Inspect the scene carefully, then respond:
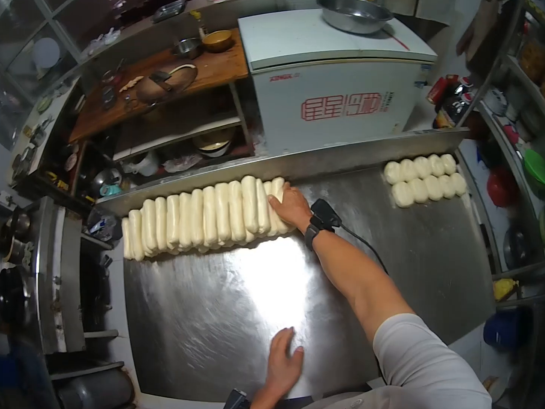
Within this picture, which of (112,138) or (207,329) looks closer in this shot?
(207,329)

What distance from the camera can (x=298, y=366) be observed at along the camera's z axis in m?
0.36

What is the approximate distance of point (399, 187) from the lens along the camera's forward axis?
61.0 cm

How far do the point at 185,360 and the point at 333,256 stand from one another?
1.644ft

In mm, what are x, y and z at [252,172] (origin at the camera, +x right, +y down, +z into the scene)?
(-49, -82, 579)

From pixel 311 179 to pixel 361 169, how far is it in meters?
0.16

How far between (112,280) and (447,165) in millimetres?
2086

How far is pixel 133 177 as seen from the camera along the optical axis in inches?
63.45

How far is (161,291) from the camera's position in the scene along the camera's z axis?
22.98 inches

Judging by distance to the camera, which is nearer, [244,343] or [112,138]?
[244,343]

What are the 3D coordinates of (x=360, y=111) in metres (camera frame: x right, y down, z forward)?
(0.571, -0.593, 1.322)

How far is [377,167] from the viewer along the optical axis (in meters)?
0.69

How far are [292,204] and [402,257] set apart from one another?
0.36 metres

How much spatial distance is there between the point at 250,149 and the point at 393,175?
1135 millimetres

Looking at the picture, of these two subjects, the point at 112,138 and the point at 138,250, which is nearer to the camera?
the point at 138,250

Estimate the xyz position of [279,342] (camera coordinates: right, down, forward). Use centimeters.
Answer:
(1.7, 28.1, 41.1)

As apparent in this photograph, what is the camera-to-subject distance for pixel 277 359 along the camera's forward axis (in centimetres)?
38.6

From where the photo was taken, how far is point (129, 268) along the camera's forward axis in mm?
601

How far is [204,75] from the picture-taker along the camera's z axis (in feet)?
3.33

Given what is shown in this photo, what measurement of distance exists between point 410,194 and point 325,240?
365 millimetres

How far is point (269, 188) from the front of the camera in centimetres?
60.6
